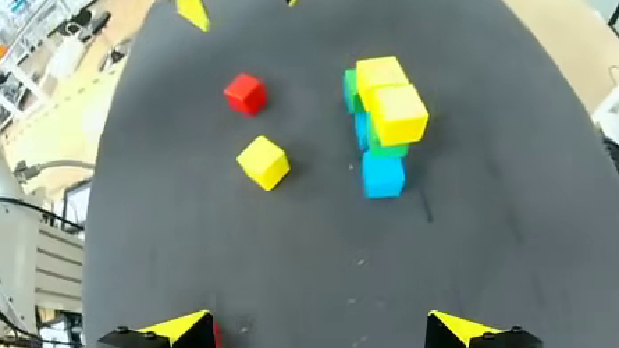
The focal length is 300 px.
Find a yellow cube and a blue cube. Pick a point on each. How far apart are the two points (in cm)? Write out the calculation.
Yellow cube: at (263, 159), depth ≈ 24.2 cm
Blue cube: at (381, 173), depth ≈ 23.0 cm
Gap across the image ≈ 9.8 cm
Depth gap = 24.2 - 23.0 = 1.2 cm
Distance = √(gap across the image² + depth gap²) = √(9.8² + 1.2²) = 9.9 cm
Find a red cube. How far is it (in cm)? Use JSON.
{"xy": [245, 93], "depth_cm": 27.2}
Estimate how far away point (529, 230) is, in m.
0.234
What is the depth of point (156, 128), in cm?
30.5
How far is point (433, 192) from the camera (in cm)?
25.3
